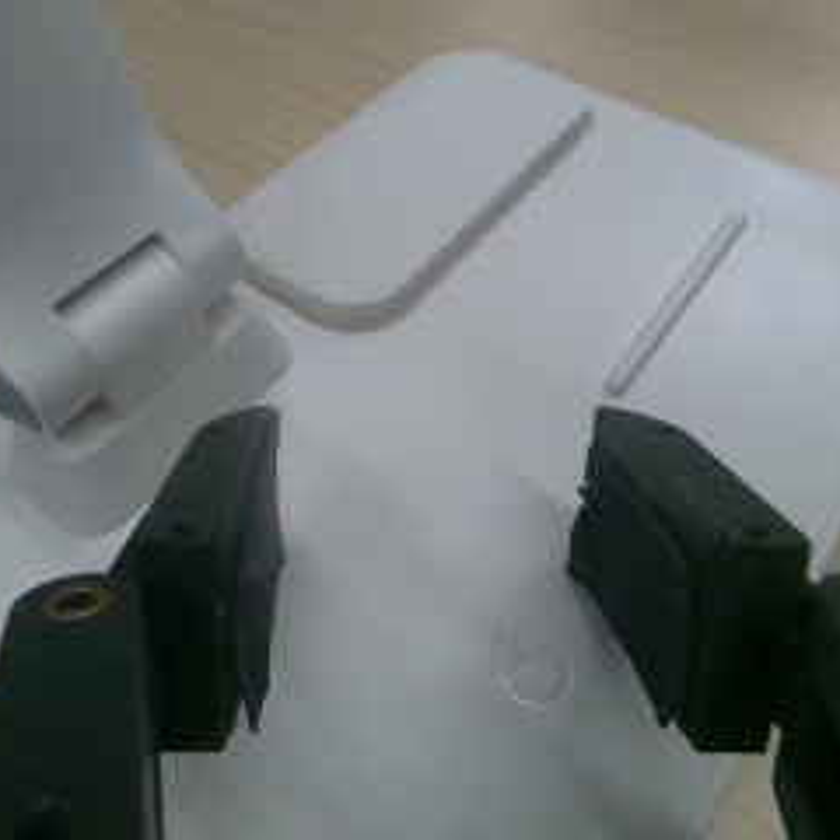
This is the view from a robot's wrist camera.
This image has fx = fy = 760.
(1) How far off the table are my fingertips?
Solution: 2.0cm
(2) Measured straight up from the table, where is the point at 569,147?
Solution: 1.8cm
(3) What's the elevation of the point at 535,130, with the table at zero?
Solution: 2.1cm
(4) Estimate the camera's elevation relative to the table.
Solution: 11.4cm
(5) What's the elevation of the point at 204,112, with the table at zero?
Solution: 0.0cm
